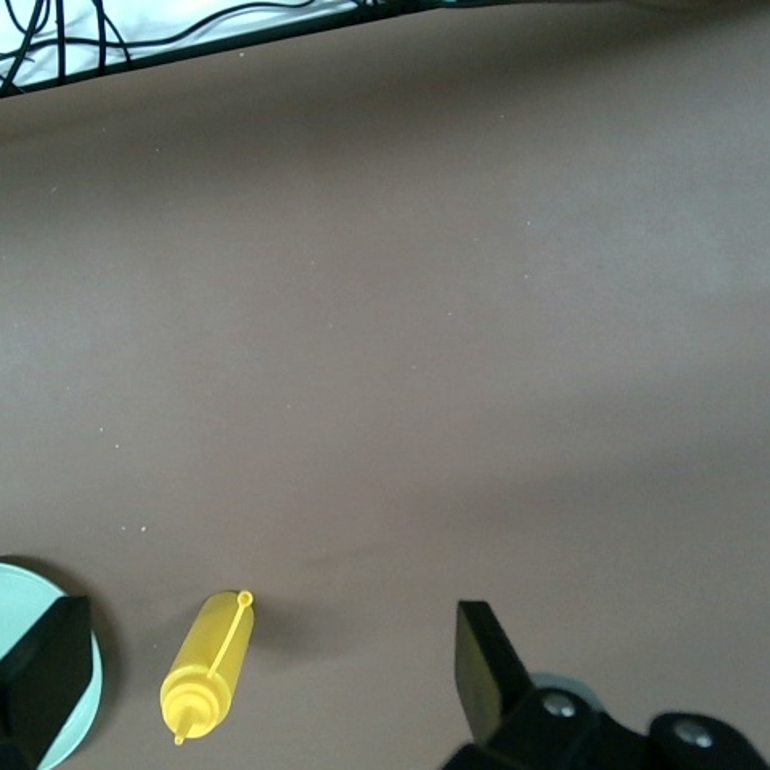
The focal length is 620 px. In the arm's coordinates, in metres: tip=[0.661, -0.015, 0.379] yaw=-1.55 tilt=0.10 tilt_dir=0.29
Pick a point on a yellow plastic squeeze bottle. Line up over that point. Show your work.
Yellow plastic squeeze bottle: pixel (198, 688)
Where the gripper would land: (317, 449)
Gap right in the image ≈ -0.077 m
Gap up in the image ≈ -0.139 m
Image right, in the arm's axes = (cos(yaw), sin(yaw)) = (cos(-1.55), sin(-1.55)) = (0.021, -1.000)
Image up, in the arm's axes = (-sin(yaw), cos(yaw)) = (1.000, 0.021)
Move = gap right * image right + gap up * image up = -0.077 * (0.021, -1.000) + (-0.139) * (1.000, 0.021) = (-0.141, 0.074) m
Target = tip + move = (0.661, -0.015) + (-0.141, 0.074) = (0.520, 0.059) m
Distance to move = sqrt((-0.141)^2 + 0.074^2) = 0.159 m
Already lined up (within 0.02 m)? 0.159 >= 0.02, so no
